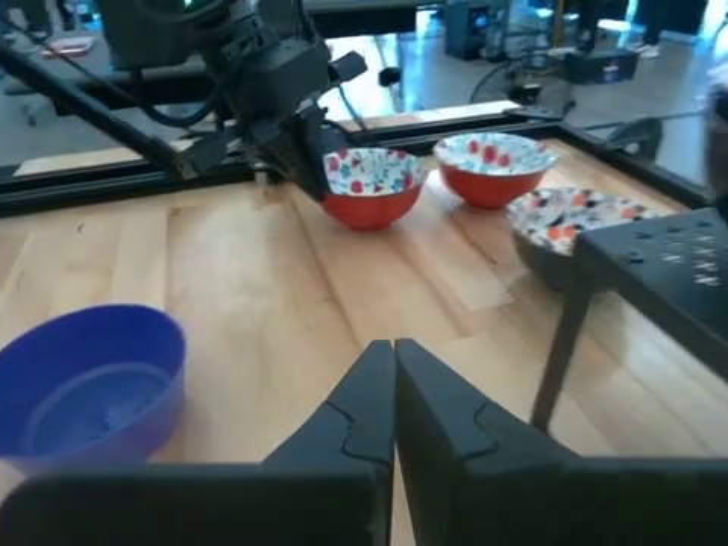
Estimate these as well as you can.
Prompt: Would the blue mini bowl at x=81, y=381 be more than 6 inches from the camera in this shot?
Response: yes

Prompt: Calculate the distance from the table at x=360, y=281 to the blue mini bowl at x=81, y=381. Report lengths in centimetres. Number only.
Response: 21.8

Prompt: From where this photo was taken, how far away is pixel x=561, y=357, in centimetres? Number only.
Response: 25.1

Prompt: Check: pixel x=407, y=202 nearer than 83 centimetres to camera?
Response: yes

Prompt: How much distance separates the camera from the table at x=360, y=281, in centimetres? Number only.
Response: 41.6

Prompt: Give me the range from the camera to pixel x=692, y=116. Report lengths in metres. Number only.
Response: 3.273

